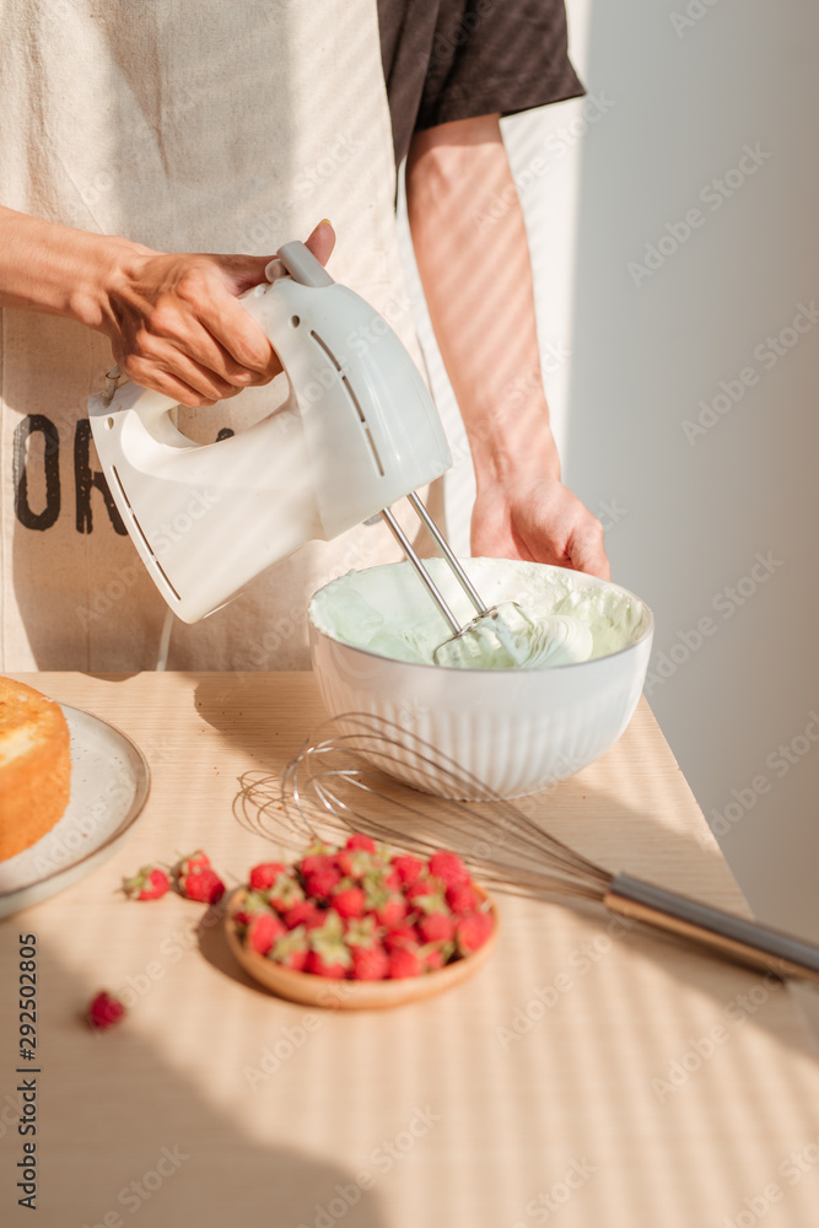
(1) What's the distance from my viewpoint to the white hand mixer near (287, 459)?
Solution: Approx. 0.880m.
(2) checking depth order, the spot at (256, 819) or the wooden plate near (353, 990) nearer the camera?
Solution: The wooden plate near (353, 990).
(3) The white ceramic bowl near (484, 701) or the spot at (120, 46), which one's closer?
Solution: The white ceramic bowl near (484, 701).
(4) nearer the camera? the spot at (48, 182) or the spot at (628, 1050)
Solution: The spot at (628, 1050).
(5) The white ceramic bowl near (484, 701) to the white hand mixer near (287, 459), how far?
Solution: Approx. 0.189m.
